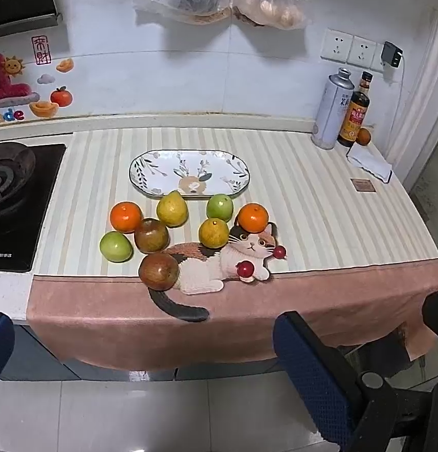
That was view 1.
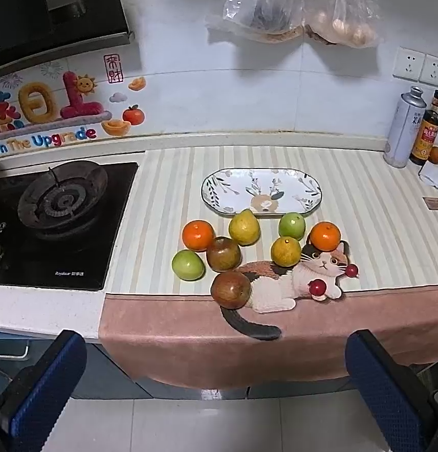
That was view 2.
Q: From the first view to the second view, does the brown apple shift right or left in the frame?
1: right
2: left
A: 1
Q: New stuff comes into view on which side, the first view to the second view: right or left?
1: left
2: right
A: 1
